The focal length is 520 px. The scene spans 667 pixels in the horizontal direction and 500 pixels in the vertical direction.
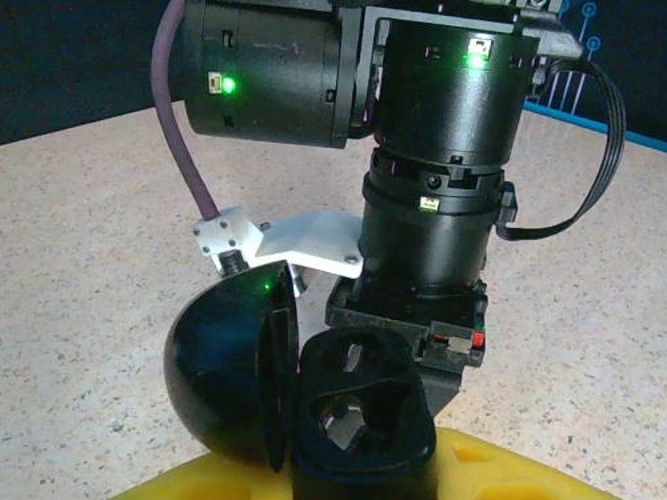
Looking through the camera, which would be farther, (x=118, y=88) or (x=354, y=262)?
(x=118, y=88)

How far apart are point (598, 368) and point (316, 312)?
186 millimetres

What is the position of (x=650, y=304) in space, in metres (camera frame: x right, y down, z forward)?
(0.235, 0.040, 0.370)

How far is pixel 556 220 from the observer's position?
0.468 m

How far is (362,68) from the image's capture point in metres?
0.184

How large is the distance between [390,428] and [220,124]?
5.65 inches

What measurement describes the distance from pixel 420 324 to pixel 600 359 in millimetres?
192

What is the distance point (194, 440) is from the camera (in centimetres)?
27.4

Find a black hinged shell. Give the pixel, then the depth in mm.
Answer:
(360, 468), 61 mm

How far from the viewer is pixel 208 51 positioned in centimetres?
17.7

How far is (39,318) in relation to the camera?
35.0 centimetres

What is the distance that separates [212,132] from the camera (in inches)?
7.70

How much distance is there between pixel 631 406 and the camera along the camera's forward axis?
0.293 meters

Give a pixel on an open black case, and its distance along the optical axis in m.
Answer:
(335, 419), 0.075 m

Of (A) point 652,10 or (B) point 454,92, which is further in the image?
(A) point 652,10

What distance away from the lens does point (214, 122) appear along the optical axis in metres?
0.189

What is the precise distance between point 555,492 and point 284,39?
0.159m

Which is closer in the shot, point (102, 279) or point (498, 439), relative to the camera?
point (498, 439)

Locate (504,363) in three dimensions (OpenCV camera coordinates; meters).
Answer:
(0.108, 0.072, 0.321)
